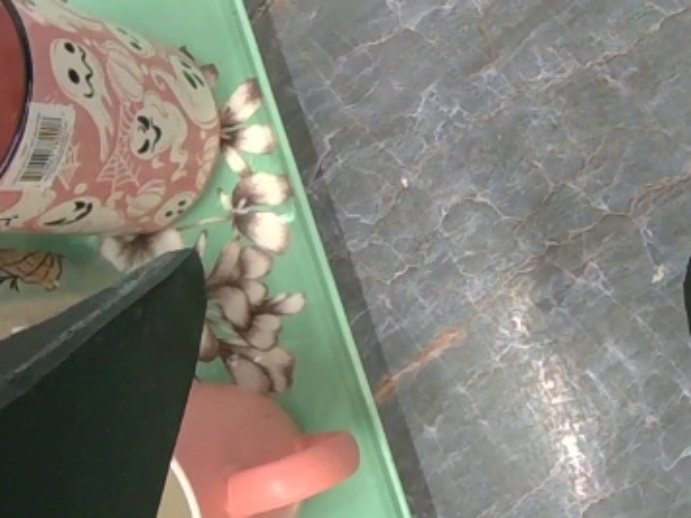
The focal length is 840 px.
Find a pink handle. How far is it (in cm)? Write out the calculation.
Pixel: (285, 482)
Edge pixels: (227, 507), (355, 443)
Size in pixels = √((355 − 227)² + (507 − 443)²) = 143 px
Real size ≈ 4.2 cm
Depth = focal length × real size / size in pixels = 840 × 4.2 / 143 = 24.7 cm
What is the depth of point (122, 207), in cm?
31.5
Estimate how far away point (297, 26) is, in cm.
36.2
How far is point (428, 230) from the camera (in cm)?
33.9
